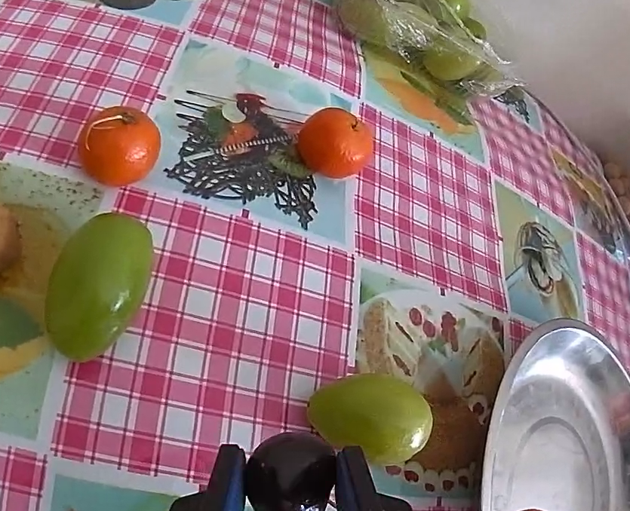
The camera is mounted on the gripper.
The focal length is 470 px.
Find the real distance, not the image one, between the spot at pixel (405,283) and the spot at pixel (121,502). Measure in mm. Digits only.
184
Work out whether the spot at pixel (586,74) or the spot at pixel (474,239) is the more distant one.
spot at pixel (586,74)
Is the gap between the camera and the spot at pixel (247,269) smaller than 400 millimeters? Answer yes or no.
Yes
